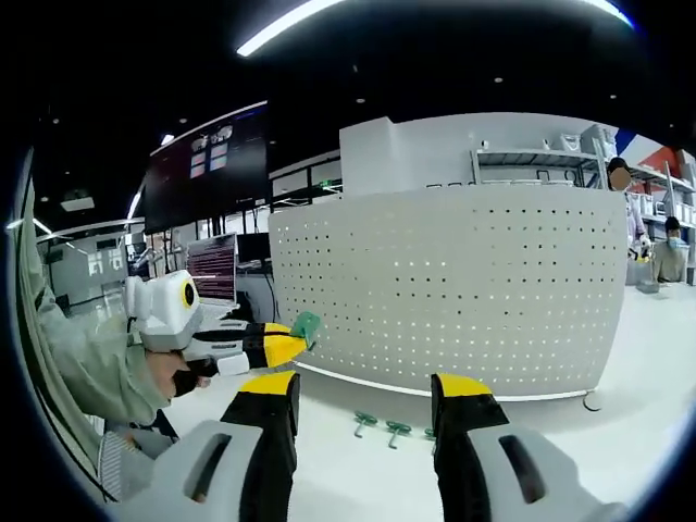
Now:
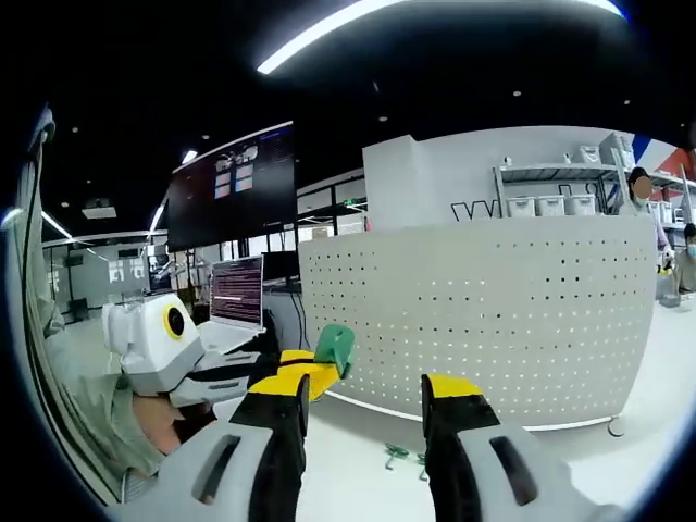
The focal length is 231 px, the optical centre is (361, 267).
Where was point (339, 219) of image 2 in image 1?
[315, 200]
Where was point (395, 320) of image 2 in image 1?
[359, 286]
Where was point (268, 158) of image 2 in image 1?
[241, 136]
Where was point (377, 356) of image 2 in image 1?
[344, 323]
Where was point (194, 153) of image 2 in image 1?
[171, 136]
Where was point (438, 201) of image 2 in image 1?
[414, 182]
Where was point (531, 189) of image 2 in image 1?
[508, 173]
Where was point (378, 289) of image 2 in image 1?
[342, 257]
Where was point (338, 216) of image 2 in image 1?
[314, 198]
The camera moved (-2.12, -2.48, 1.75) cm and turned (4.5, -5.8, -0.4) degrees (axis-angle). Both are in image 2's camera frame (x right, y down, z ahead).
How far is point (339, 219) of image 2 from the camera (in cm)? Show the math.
Same point in image 1: (315, 200)
Lens distortion: small
Corrected for the turn = (315, 200) rotated by (-4.5, 5.8, 0.4) degrees = (340, 220)
Parallax in x = 340 - 339 = 1 px, too small to triangulate
Depth ≈ 420.1 cm
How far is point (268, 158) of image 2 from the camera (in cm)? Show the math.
Same point in image 1: (241, 136)
Lens distortion: too large to triangulate
Depth ≈ 59.7 cm
